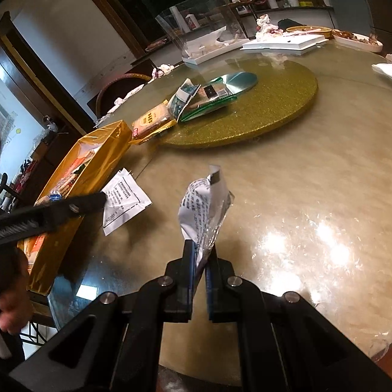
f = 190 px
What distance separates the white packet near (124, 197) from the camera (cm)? About 19 cm
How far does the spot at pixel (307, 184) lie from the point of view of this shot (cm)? About 16 cm
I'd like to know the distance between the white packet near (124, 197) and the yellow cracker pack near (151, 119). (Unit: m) About 0.15 m
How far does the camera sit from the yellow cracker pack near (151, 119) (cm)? About 28 cm
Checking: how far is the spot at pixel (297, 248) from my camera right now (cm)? About 13 cm
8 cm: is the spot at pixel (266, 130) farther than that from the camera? Yes
